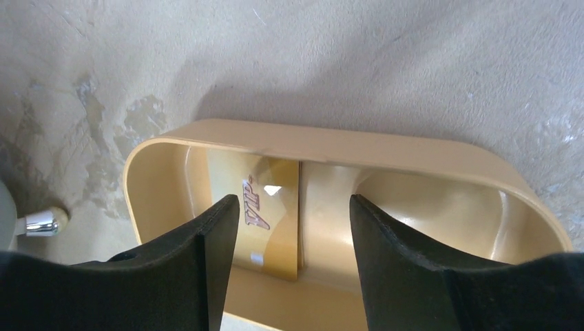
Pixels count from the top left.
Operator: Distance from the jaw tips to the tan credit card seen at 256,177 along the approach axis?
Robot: About 1.8 centimeters
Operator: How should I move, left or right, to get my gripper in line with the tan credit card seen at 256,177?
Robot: Left
